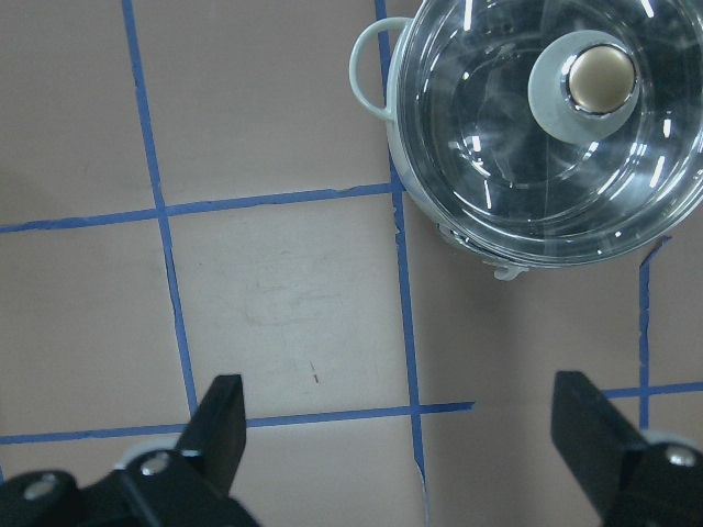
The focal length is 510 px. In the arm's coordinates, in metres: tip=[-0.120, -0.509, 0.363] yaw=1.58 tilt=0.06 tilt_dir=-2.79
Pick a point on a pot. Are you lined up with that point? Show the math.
Pot: at (543, 120)
Where the gripper would land: (387, 246)
Gap right in the picture ≈ 0.100 m
Gap up in the picture ≈ 0.101 m
Picture right, in the arm's axes = (cos(yaw), sin(yaw)) = (cos(1.58), sin(1.58)) = (-0.009, 1.000)
Picture up, in the arm's axes = (-sin(yaw), cos(yaw)) = (-1.000, -0.009)
Move = gap right · picture right + gap up · picture up = 0.100 · (-0.009, 1.000) + 0.101 · (-1.000, -0.009) = (-0.102, 0.099) m
New position = tip + move = (-0.120, -0.509) + (-0.102, 0.099) = (-0.222, -0.410) m
Length of the move = √((-0.102)² + 0.099²) = 0.142 m
Lined up (within 0.02 m)? 0.142 ≥ 0.02, so no
